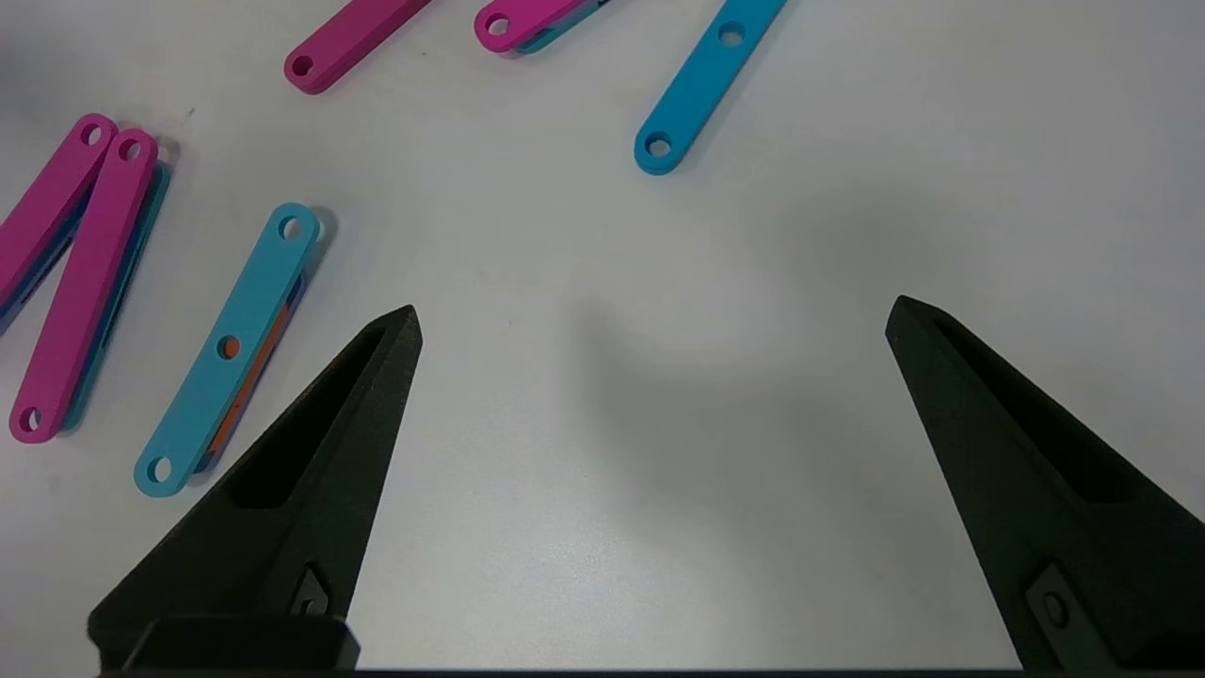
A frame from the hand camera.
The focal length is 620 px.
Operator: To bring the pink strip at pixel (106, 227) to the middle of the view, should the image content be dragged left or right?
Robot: right
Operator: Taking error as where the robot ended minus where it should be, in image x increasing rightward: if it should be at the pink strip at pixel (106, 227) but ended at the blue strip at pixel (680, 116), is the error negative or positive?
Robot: positive
